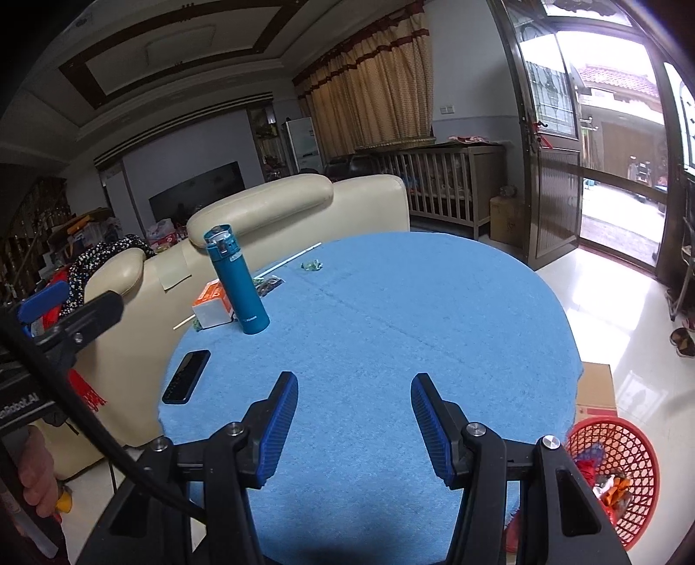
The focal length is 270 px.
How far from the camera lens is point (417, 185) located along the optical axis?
2230mm

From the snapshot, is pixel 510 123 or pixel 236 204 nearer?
pixel 236 204

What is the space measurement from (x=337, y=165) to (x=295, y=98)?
6.109 ft

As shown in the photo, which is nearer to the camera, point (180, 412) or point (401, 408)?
point (401, 408)

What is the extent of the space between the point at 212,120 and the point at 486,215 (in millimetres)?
4366

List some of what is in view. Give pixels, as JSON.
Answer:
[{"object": "red basket", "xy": [616, 473]}]

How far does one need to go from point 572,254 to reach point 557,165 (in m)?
0.801

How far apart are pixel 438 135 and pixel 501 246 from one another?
57.32 inches

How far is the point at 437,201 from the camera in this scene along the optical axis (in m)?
2.139

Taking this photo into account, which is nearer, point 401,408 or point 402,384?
point 401,408

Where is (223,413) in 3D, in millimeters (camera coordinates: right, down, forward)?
(-200, 168, 359)

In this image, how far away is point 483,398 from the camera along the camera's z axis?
301mm

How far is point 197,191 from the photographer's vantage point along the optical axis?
3.532m

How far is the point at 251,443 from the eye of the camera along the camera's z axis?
0.070 metres

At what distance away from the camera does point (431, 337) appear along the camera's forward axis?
42.1 centimetres

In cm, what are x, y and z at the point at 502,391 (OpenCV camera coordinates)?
(19.9, 11.2, 30.0)

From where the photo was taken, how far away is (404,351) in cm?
40.7

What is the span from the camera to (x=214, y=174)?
359.8 centimetres
